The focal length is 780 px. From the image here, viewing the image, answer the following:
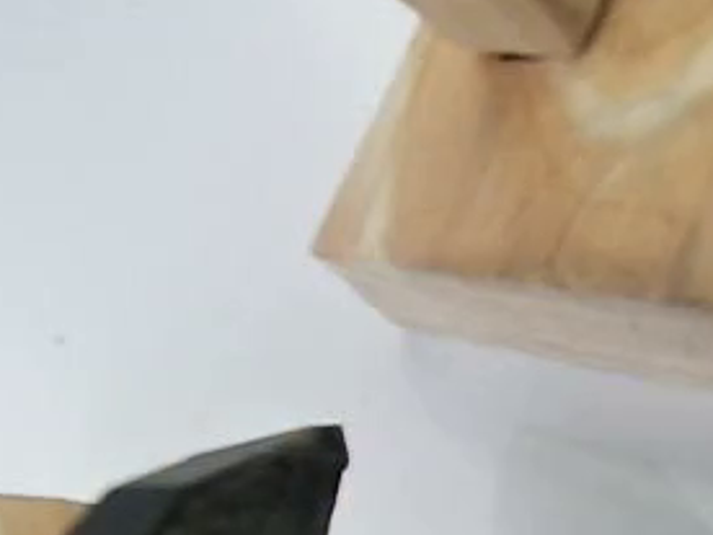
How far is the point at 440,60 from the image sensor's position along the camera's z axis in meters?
0.133

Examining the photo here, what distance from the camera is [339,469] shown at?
0.093 metres

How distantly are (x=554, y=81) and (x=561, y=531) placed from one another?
0.064m

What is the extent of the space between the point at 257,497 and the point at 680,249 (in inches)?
2.07

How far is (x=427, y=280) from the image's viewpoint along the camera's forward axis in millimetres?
118

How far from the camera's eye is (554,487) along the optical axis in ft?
0.358

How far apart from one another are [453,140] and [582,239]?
33 mm

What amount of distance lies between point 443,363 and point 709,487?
0.170ft

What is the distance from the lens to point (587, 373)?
11.6cm

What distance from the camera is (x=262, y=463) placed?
81 millimetres

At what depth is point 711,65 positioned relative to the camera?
0.093 metres

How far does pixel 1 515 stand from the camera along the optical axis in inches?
5.32

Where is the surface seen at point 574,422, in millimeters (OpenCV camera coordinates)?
(32, 23, 112)

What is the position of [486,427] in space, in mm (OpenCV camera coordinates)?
(20, 25, 121)

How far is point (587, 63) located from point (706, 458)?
56mm

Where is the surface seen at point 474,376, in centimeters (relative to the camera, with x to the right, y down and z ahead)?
(1.9, 1.7, 12.8)

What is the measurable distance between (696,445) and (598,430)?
1.5 cm

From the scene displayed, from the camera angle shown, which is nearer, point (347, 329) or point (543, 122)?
point (543, 122)

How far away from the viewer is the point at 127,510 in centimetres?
7.0
